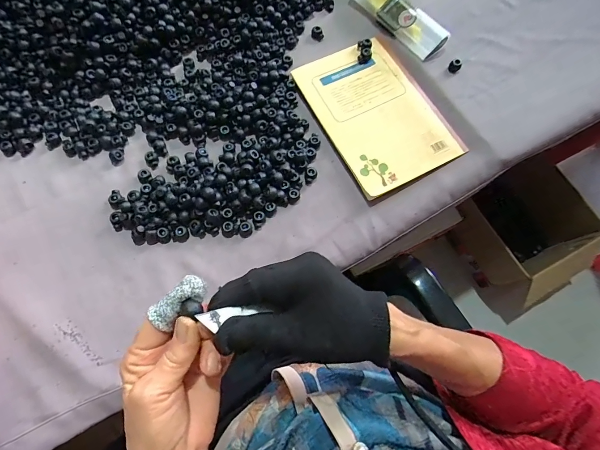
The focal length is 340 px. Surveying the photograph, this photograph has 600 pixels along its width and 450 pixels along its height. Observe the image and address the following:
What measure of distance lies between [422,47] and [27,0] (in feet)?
1.709

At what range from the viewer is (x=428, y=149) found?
0.432 m

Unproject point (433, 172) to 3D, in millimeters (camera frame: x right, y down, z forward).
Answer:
(163, -64, 427)

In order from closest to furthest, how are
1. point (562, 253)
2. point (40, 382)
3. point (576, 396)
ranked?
point (576, 396), point (40, 382), point (562, 253)

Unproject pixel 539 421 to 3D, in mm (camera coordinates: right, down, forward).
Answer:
(194, 160, 297)

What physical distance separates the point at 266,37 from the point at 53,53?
0.279m

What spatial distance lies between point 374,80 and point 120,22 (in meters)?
0.340

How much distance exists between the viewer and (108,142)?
1.344 feet

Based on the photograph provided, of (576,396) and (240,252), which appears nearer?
(576,396)

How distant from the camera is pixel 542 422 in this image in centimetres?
29.6

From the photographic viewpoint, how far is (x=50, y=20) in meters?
0.416

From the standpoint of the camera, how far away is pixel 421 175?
1.384 feet

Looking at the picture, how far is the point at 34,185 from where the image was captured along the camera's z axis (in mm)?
400

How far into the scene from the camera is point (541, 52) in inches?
18.63

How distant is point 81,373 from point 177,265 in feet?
0.453

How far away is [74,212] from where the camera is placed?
0.391 meters

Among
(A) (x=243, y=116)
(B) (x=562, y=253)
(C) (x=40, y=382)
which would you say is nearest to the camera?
(C) (x=40, y=382)

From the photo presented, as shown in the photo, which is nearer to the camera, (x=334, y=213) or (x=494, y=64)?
(x=334, y=213)

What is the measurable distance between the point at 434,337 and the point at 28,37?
1.902ft

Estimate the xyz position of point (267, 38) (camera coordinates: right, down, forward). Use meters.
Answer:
(-0.046, -0.259, 0.465)

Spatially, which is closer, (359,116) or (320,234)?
(320,234)

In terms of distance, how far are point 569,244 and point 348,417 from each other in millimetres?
887

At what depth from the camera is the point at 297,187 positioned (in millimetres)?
414
